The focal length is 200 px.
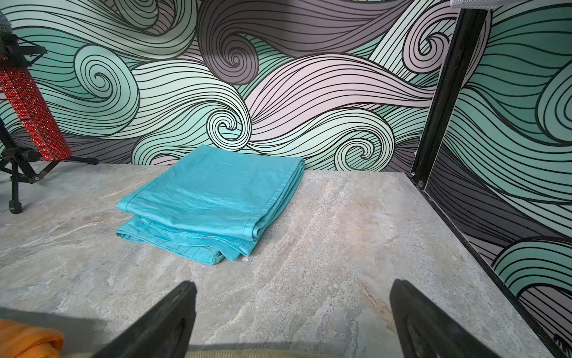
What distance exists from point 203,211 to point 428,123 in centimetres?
48.7

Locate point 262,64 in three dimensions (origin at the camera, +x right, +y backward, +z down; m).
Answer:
(-0.053, -0.439, -0.232)

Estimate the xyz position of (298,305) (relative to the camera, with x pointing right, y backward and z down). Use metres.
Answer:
(0.013, -0.220, 0.131)

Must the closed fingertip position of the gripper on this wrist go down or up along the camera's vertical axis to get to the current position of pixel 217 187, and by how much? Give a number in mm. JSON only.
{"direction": "up", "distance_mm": 34}

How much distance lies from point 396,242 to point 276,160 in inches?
11.56

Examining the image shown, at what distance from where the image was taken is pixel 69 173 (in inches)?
19.26

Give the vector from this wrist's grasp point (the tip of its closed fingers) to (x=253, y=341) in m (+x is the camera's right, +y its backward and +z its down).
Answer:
(-0.033, -0.098, 0.096)

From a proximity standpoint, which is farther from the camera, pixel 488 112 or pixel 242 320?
pixel 488 112

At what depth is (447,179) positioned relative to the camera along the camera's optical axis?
0.416 metres

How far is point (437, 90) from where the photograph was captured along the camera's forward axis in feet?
1.357

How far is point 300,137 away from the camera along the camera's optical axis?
50.6cm

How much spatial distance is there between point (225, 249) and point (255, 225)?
0.050 metres

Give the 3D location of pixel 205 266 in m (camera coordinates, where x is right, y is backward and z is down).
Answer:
(-0.107, -0.264, 0.109)

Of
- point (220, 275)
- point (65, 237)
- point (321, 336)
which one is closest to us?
point (321, 336)

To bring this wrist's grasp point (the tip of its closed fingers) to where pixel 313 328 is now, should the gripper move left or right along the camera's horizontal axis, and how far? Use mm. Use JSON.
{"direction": "right", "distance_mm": 26}

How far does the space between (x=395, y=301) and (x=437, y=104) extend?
1.506 ft

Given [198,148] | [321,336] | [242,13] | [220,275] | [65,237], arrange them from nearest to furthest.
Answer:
[321,336] → [220,275] → [65,237] → [242,13] → [198,148]

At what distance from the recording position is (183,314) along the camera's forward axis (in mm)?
88

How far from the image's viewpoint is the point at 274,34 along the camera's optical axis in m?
0.412

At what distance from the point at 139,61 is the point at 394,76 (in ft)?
1.830

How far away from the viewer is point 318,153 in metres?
0.518

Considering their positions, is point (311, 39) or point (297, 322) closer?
point (297, 322)

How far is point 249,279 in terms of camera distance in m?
0.247

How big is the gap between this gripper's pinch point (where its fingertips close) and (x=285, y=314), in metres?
0.145

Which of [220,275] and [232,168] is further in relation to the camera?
[232,168]

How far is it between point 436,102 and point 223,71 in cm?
46.2

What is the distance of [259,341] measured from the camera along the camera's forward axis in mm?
193
